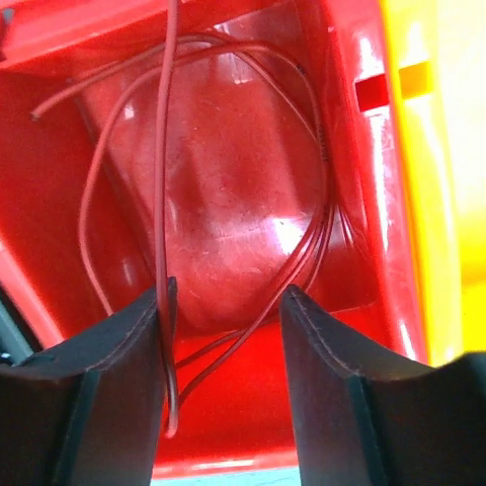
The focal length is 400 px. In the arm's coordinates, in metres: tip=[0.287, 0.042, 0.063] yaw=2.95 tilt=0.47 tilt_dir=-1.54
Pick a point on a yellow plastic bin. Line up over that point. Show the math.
Yellow plastic bin: at (479, 56)
Spot straight below the gripper: (239, 242)
Error right in the picture ≈ 0.091 m
Error up in the picture ≈ 0.082 m
Picture right, in the arm's axes = (cos(yaw), sin(yaw)) = (cos(2.95), sin(2.95)) = (-0.982, 0.190)
Picture up, in the arm's axes = (-sin(yaw), cos(yaw)) = (-0.190, -0.982)
Move = error right × picture right + error up × picture up = 0.091 × (-0.982, 0.190) + 0.082 × (-0.190, -0.982) = (-0.105, -0.063) m
New position = tip + move = (0.287, 0.042) + (-0.105, -0.063) = (0.182, -0.021) m
Length of the move = √((-0.105)² + (-0.063)²) = 0.122 m
Already lined up (within 0.02 m)? 0.122 ≥ 0.02, so no
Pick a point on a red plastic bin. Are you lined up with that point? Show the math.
Red plastic bin: at (8, 174)
Spot straight below the gripper: (239, 242)
Error right in the picture ≈ -0.067 m
Error up in the picture ≈ 0.045 m
Picture right, in the arm's axes = (cos(yaw), sin(yaw)) = (cos(2.95), sin(2.95)) = (-0.982, 0.190)
Picture up, in the arm's axes = (-sin(yaw), cos(yaw)) = (-0.190, -0.982)
Move = error right × picture right + error up × picture up = -0.067 × (-0.982, 0.190) + 0.045 × (-0.190, -0.982) = (0.057, -0.057) m
New position = tip + move = (0.287, 0.042) + (0.057, -0.057) = (0.344, -0.015) m
Length of the move = √(0.057² + (-0.057)²) = 0.081 m
Lined up (within 0.02 m)? 0.081 ≥ 0.02, so no
